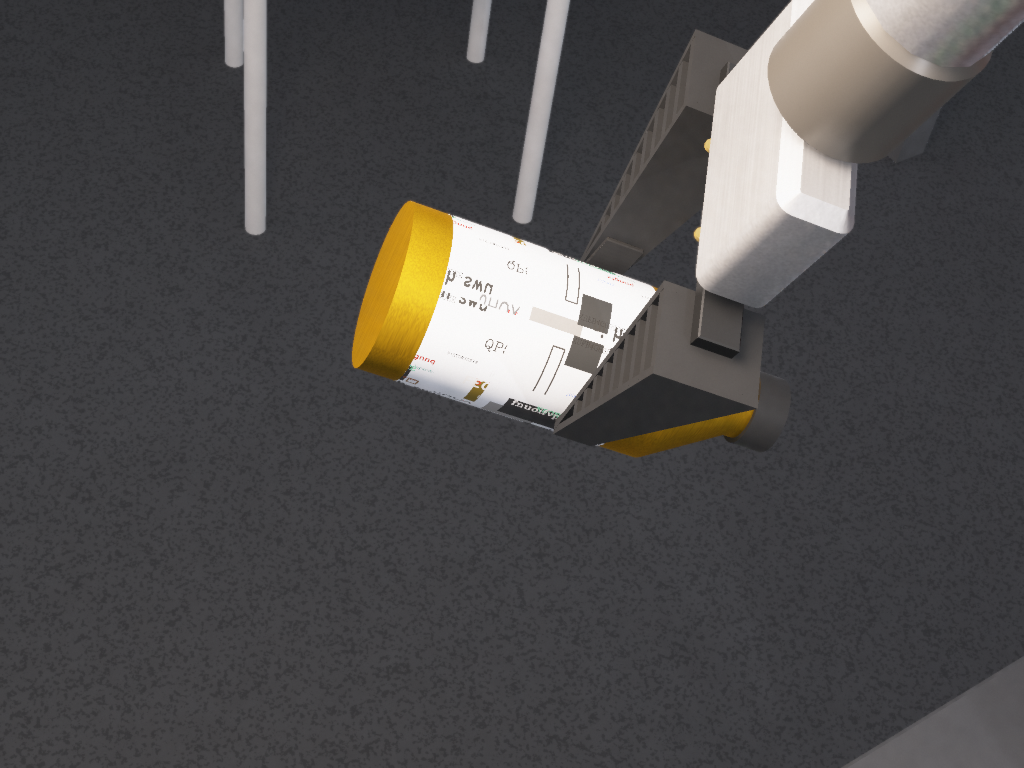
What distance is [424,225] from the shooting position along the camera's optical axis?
1.753ft

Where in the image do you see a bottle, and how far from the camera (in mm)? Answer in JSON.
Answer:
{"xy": [515, 328], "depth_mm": 535}

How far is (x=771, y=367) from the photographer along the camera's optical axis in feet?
6.772

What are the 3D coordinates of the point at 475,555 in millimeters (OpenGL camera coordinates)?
(-43, -201, -1796)

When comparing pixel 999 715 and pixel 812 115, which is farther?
pixel 999 715

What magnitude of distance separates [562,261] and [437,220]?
0.160ft

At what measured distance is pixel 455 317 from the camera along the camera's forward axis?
1.737ft

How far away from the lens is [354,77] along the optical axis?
237.9 centimetres

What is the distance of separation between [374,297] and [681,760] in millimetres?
1193

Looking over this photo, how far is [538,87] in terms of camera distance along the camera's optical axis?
79.75 inches

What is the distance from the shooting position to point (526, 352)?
1.763 ft

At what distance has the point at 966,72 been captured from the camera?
1.275ft

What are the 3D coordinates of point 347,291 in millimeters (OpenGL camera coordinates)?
(-221, 124, -2063)

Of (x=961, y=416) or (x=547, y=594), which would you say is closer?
(x=547, y=594)

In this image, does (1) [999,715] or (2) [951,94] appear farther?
(1) [999,715]

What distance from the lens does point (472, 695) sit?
1670mm

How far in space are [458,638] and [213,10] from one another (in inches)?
48.09

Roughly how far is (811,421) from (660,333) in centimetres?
159.2
